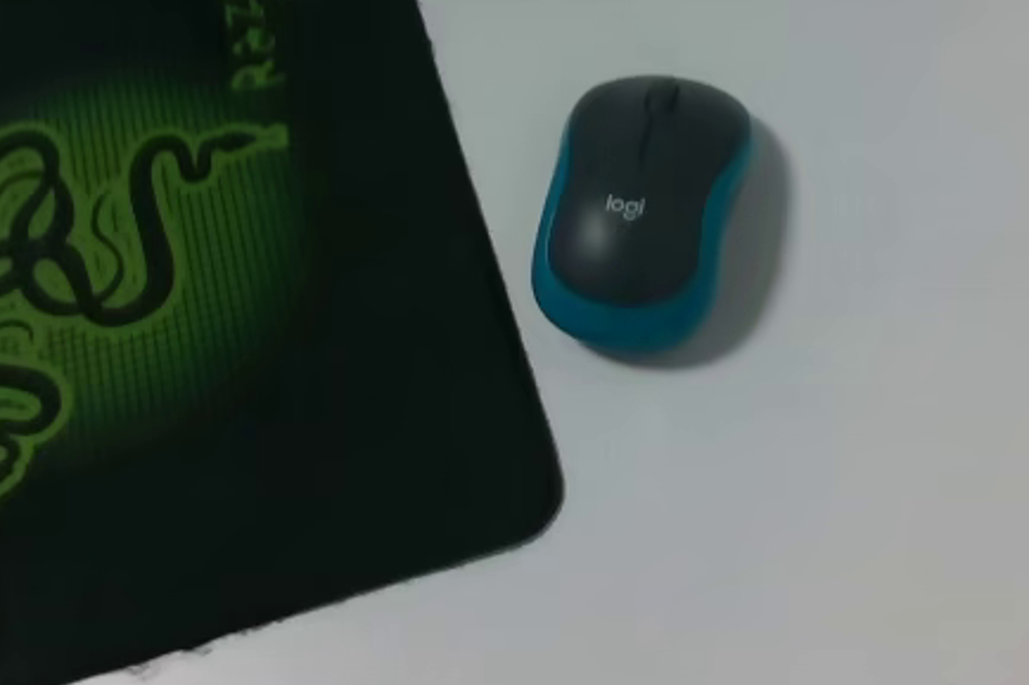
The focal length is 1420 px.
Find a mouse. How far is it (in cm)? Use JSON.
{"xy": [655, 155], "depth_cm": 41.2}
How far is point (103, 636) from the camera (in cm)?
39.8
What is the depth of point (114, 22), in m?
0.517
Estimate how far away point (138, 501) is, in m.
0.416
